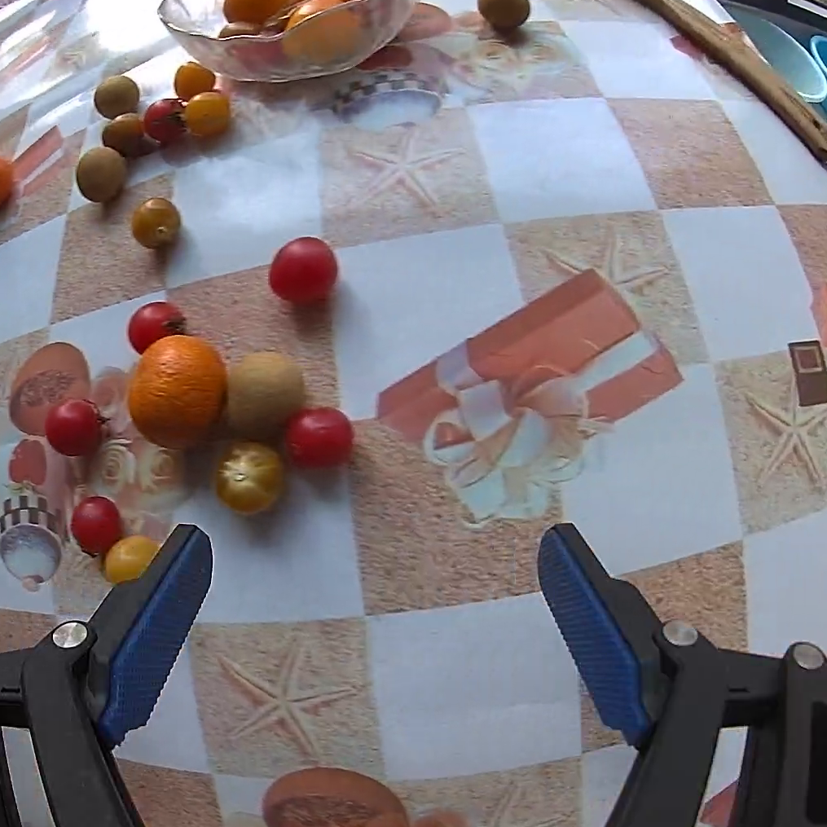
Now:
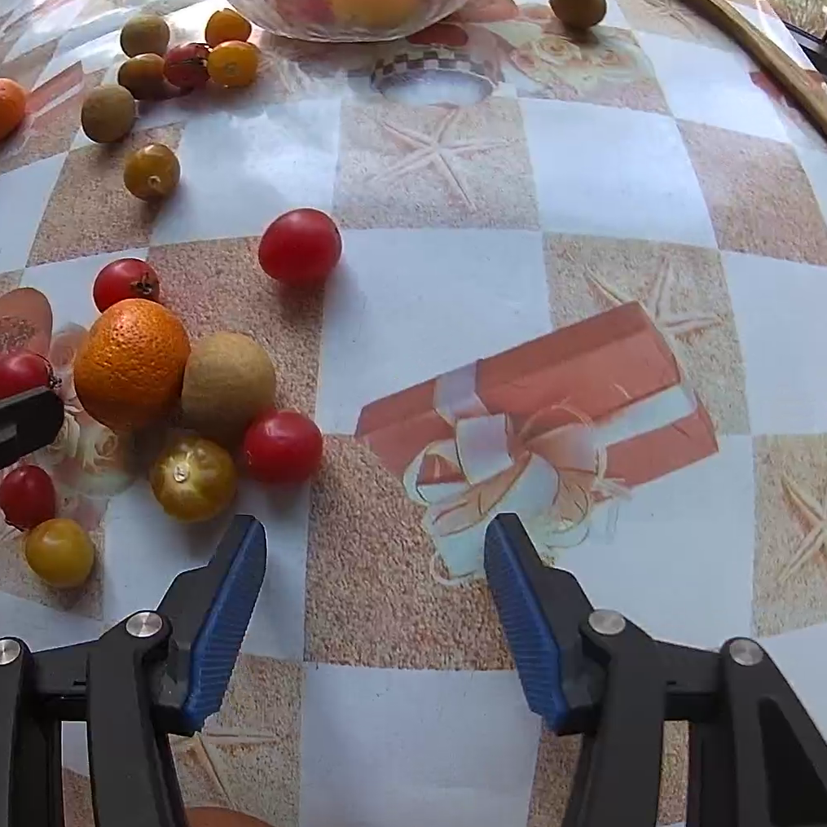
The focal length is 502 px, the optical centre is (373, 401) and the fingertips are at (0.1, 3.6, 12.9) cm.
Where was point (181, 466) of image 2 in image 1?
[238, 467]
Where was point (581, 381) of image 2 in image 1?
[555, 343]
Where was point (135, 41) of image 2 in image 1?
[110, 103]
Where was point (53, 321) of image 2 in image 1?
[89, 368]
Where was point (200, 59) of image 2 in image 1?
[177, 114]
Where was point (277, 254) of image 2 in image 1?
[285, 280]
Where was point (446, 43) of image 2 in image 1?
[393, 65]
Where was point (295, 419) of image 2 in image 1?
[327, 412]
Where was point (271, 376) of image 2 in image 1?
[300, 382]
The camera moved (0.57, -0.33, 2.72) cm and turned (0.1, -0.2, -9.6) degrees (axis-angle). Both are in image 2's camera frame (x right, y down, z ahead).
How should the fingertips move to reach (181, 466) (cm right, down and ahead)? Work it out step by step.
Same point in image 1: (238, 467)
Lens distortion: too large to triangulate
Estimated depth ≈ 11.8 cm
Right of the camera ≈ -4.8 cm
Down from the camera ≈ 1.6 cm
From the fingertips = (right, down, depth) - fingertips = (-4.8, 1.6, 11.8) - (0.1, 3.6, 12.9) = (-4.9, -2.0, -1.1) cm
Would closing now pinch that exact spot? no
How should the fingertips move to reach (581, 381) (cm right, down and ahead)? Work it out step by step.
Same point in image 1: (555, 343)
Lens distortion: small
Without the rotation = (555, 343) rotated by (-0.1, 0.2, 9.6) degrees = (564, 375)
Disparity in x = 564 - 581 = -17 px
Pixels from centre = 564 - 373 = 191 px
Depth = (focal length * move right - pixels from centre * move ahead) / disparity = (502 * 0.57 - 191 * 2.72) / (-17) = (286.14 - 519.52) / (-17) = -233.38 / (-17) = 13.7 cm
Right of the camera ≈ 6.1 cm
Down from the camera ≈ -0.6 cm
From the fingertips = (right, down, depth) - fingertips = (6.1, -0.6, 13.7) - (0.1, 3.6, 12.9) = (6.0, -4.2, 0.8) cm
Would closing now pinch that exact spot? no
